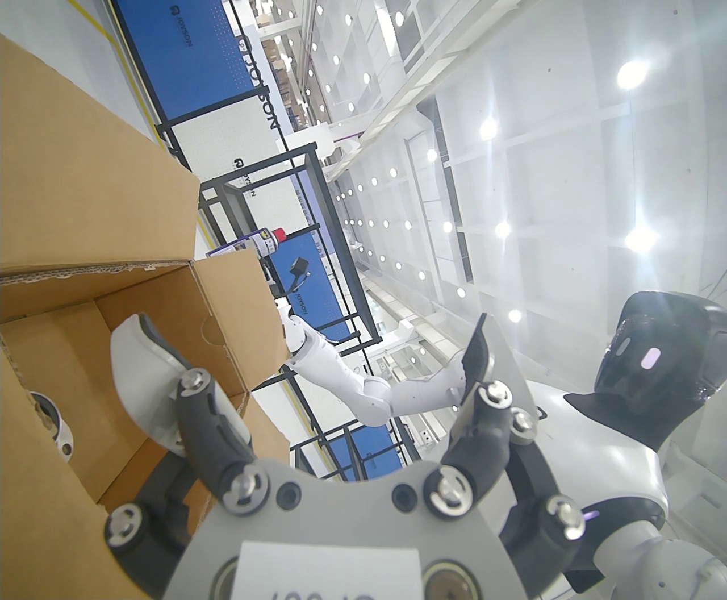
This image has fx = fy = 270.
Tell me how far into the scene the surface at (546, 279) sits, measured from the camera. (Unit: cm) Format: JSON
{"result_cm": 479.7}
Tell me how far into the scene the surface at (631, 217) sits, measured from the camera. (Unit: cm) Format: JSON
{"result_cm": 345.7}
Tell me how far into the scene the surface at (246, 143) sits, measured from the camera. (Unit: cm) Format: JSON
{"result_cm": 261.4}
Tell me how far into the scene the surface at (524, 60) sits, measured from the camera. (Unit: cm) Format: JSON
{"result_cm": 381.4}
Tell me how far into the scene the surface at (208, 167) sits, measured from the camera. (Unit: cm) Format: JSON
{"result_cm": 261.7}
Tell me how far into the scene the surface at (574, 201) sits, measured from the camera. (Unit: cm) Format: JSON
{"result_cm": 404.2}
